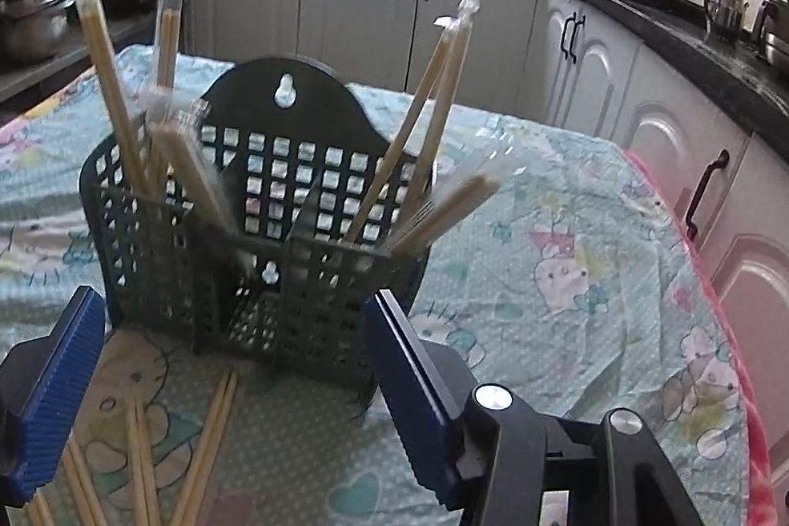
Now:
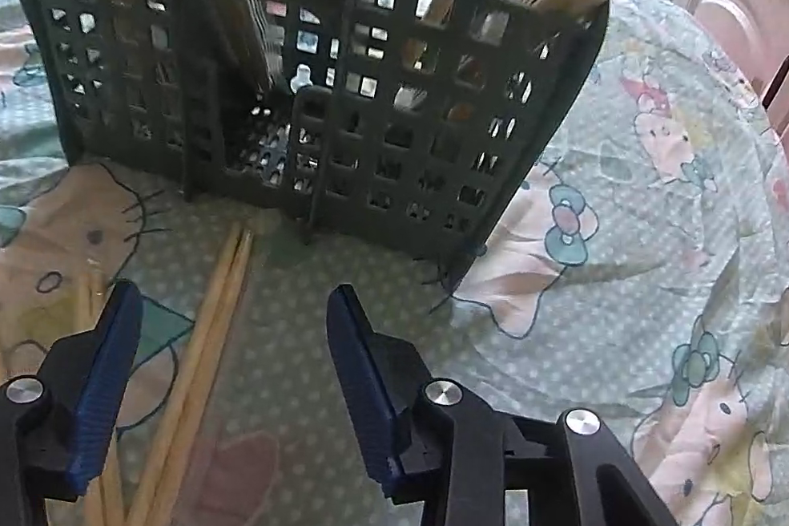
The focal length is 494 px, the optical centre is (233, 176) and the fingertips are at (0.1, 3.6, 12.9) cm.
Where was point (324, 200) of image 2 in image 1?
[281, 354]
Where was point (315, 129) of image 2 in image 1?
[273, 315]
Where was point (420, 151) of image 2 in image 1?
[335, 327]
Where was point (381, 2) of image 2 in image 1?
[303, 254]
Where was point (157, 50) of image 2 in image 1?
[178, 267]
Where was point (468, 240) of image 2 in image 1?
[372, 375]
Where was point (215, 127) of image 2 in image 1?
[214, 311]
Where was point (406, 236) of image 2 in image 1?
[334, 374]
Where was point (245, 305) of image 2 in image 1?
[233, 417]
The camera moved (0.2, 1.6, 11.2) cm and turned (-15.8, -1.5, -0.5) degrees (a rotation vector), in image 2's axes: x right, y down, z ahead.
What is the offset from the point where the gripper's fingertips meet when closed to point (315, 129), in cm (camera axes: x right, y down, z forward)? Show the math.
Match in image 1: (273, 315)
Lens distortion: too large to triangulate
Depth by eye ≈ 15.0 cm
Right of the camera = (x − centre x) × depth / focal length = (315 − 233) × 15.0 / 494 = 2.5 cm
Down from the camera = (y − centre y) × depth / focal length = (129 − 176) × 15.0 / 494 = -1.4 cm
Offset = (right, down, depth) − fingertips = (2.5, -1.4, 15.0) − (0.1, 3.6, 12.9) = (2.4, -5.0, 2.1) cm
If I closed now, would that point be between the fingertips? no
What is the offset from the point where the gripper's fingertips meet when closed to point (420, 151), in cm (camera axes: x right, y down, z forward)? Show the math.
Match in image 1: (335, 327)
Lens distortion: small
Corrected for the turn = (335, 327) rotated by (15.8, 1.5, 0.5) degrees = (343, 188)
Parallax in x = 343 − 420 = -77 px
Pixels from centre = 343 − 233 = 110 px
Depth = (focal length × move right − pixels from centre × move ahead) / parallax = (494 × 0.2 − 110 × 11.2) / (-77) = (98.8 − 1232) / (-77) = -1133.2 / (-77) = 14.7 cm
Right of the camera ≈ 5.8 cm
Down from the camera ≈ -0.8 cm
Offset = (right, down, depth) − fingertips = (5.8, -0.8, 14.7) − (0.1, 3.6, 12.9) = (5.7, -4.4, 1.8) cm
If I closed now, would that point be between the fingertips? no
